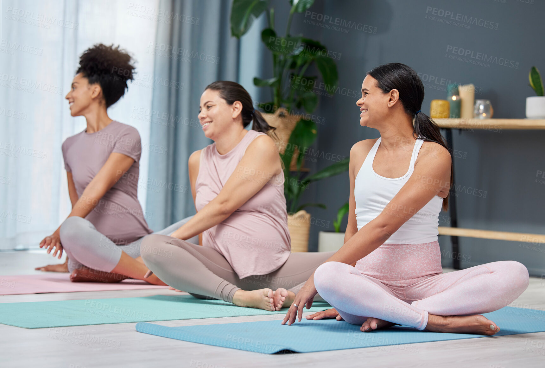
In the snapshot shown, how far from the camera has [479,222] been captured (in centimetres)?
675

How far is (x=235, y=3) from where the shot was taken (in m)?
7.35

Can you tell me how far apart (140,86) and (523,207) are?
2677mm

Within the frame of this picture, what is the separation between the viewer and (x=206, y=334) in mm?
2420

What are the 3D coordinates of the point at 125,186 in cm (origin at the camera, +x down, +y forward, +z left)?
(1, 486, 63)

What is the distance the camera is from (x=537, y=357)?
225 centimetres

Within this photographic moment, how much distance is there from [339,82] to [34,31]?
2.43 metres

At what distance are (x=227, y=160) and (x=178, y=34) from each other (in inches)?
154

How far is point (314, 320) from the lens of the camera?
115 inches

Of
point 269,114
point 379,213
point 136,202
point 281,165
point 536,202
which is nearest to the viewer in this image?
point 379,213

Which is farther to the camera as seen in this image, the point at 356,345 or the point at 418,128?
the point at 418,128

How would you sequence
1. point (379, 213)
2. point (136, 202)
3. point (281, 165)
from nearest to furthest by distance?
1. point (379, 213)
2. point (281, 165)
3. point (136, 202)

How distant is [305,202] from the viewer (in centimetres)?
859

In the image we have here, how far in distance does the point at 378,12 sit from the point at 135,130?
352 cm

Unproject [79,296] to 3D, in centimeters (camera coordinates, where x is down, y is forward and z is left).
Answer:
(36, 365, 62)

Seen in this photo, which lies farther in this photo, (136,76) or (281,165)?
(136,76)

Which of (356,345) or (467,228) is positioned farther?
(467,228)

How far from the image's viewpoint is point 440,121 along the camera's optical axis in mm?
6418

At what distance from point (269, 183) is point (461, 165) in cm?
329

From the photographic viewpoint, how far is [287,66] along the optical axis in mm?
7969

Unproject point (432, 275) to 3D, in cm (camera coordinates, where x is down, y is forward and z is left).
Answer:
(23, 284, -40)

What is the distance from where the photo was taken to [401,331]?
2.69 m

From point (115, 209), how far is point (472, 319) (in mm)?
2424
